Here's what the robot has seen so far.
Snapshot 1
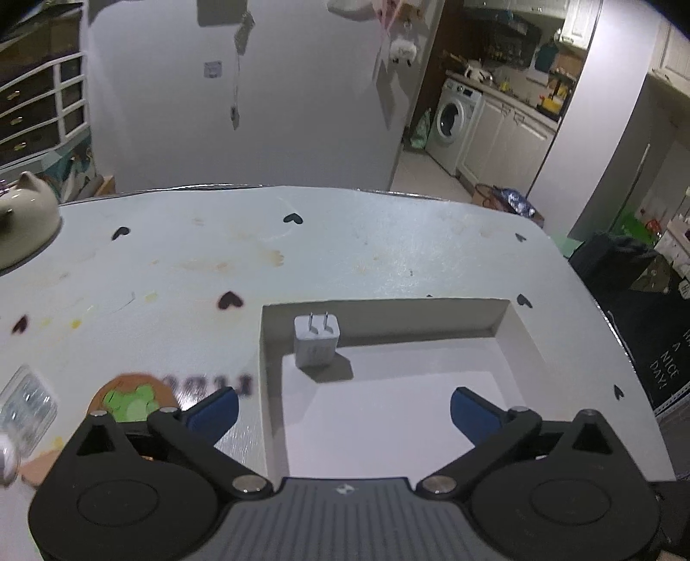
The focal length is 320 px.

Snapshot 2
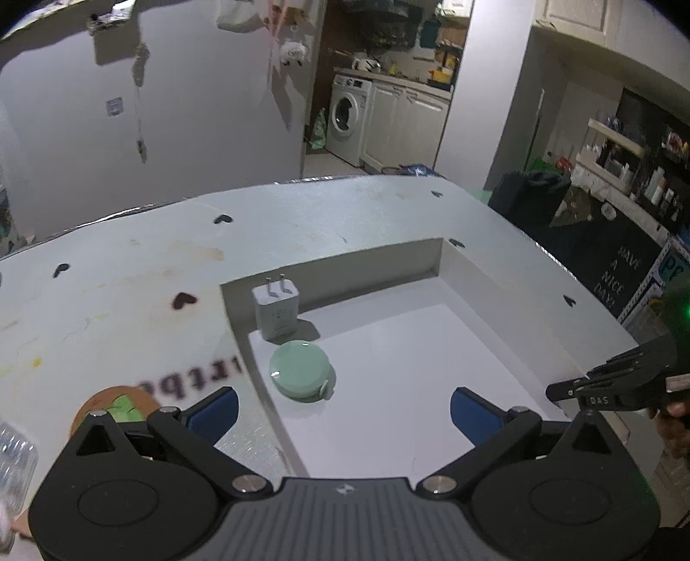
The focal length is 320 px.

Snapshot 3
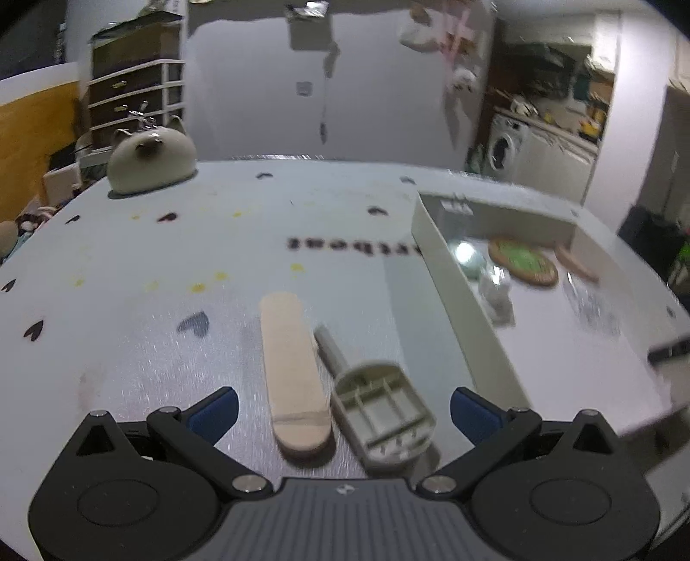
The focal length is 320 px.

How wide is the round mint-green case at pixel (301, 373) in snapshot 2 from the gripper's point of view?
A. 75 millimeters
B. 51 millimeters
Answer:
B.
